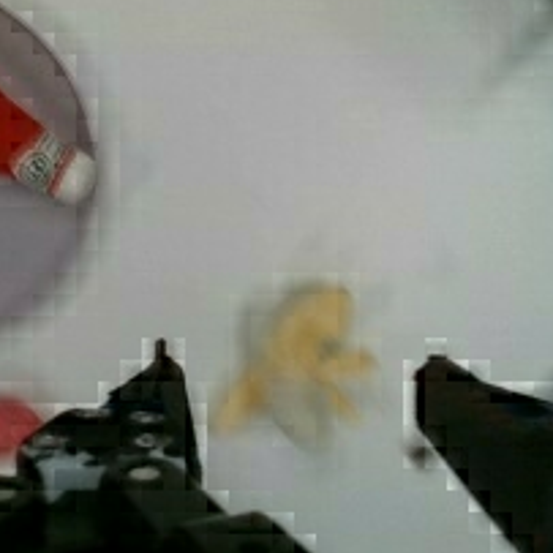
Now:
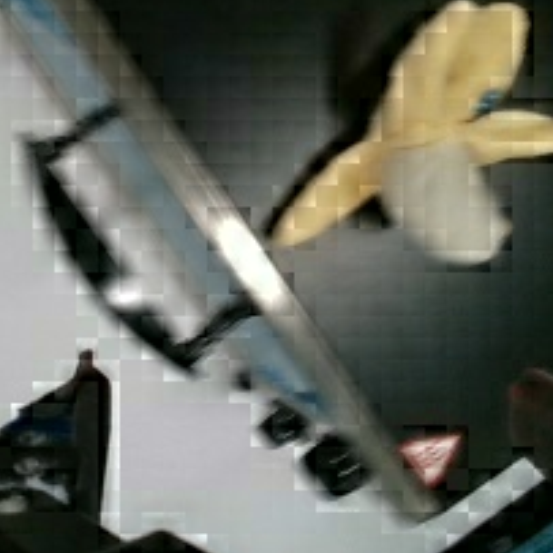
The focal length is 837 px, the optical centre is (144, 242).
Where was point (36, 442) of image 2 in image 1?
on the gripper
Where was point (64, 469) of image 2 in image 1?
on the gripper
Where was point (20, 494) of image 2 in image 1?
on the gripper
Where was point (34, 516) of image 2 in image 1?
on the gripper
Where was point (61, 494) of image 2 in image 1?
on the gripper
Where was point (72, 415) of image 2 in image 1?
on the gripper
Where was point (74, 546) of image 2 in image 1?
on the gripper
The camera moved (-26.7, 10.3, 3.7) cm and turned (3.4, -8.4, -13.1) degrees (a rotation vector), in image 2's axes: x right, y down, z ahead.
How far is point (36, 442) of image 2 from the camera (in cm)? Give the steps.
Same point in image 1: it moves with the camera, so can't triangulate
Estimated depth ≈ 12.2 cm
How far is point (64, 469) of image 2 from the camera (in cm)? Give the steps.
Same point in image 1: it moves with the camera, so can't triangulate
Estimated depth ≈ 11.3 cm
